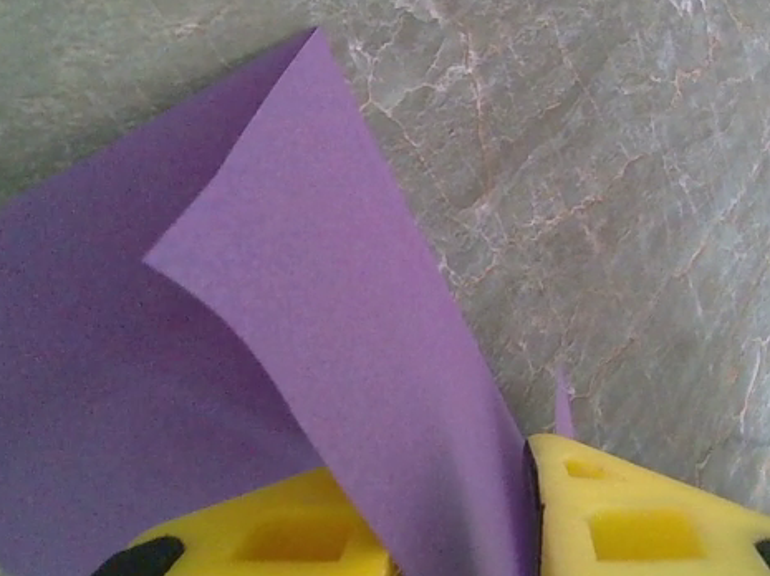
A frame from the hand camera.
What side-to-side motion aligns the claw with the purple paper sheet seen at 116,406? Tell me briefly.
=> My estimate is 5.9 cm to the left.
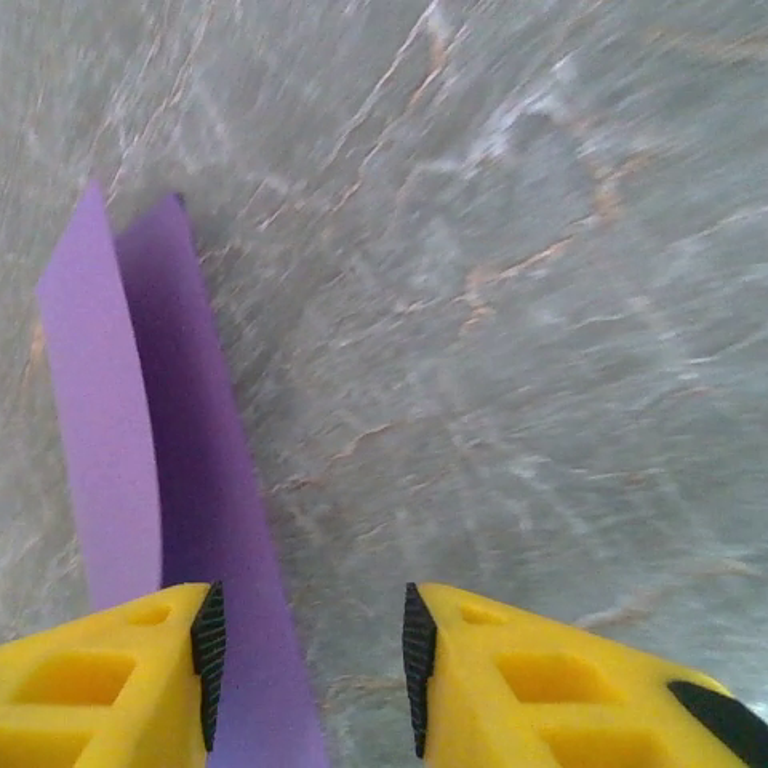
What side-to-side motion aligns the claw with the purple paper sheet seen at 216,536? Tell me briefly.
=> My estimate is 3.0 cm to the left.
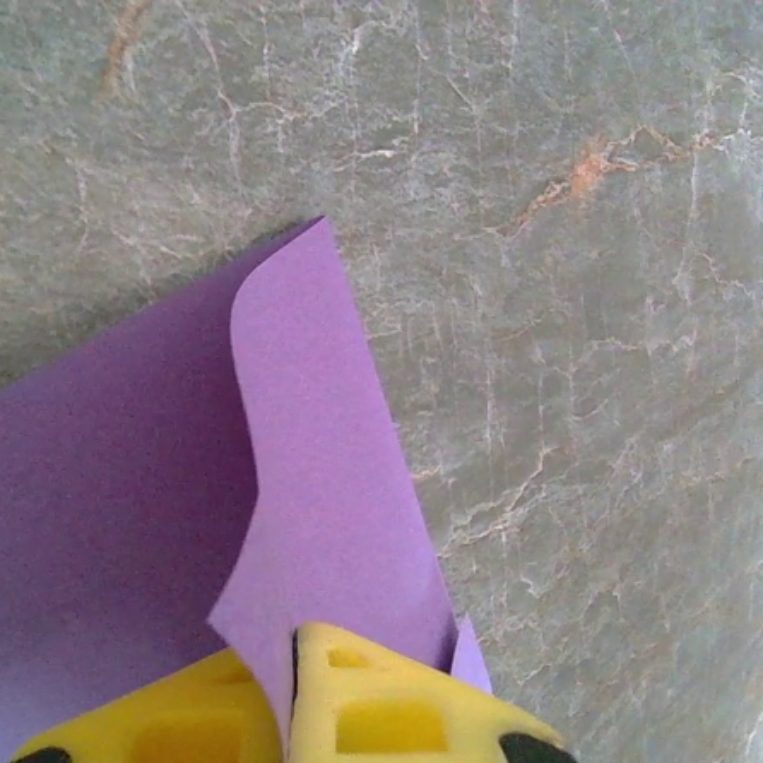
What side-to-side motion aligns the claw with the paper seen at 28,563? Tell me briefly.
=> My estimate is 3.9 cm to the left.
